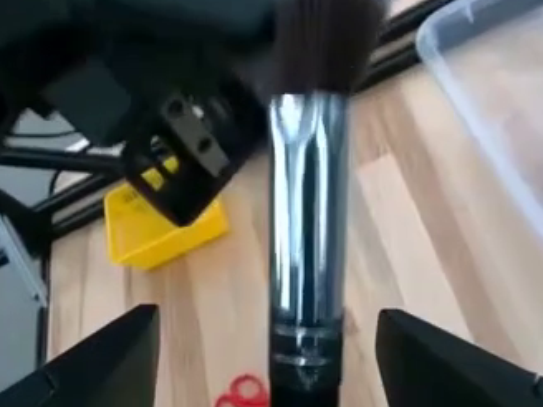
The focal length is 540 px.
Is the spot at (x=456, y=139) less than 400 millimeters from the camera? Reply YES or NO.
NO
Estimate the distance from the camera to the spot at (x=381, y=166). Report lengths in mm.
Roughly 611 millimeters
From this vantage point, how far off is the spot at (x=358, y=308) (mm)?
Roughly 536 millimeters
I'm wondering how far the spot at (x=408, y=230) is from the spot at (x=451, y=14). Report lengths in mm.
Roughly 204 millimeters
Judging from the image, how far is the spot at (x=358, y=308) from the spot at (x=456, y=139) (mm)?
Roughly 208 millimeters
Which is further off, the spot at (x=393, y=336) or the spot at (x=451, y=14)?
The spot at (x=451, y=14)
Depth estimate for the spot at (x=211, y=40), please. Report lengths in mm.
Roughly 104 millimeters
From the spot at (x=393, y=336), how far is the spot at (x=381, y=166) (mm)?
Roughly 527 millimeters
